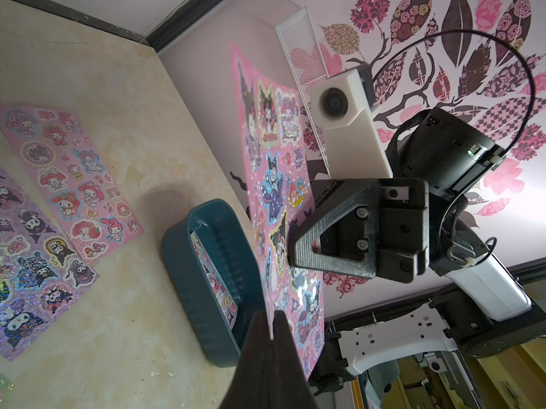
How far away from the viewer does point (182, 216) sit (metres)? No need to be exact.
0.41 metres
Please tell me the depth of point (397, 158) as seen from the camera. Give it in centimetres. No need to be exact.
23 centimetres
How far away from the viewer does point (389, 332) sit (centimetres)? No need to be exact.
46 centimetres
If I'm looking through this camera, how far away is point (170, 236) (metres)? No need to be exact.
0.32 metres
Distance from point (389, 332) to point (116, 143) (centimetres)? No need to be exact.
57 centimetres
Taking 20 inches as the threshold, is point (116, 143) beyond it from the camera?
no
